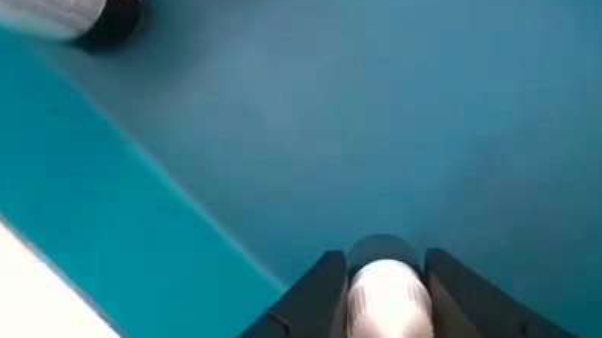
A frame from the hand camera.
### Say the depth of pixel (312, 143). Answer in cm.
roughly 16.1 cm

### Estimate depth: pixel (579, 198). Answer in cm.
roughly 14.8 cm

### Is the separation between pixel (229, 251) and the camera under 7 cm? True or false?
false

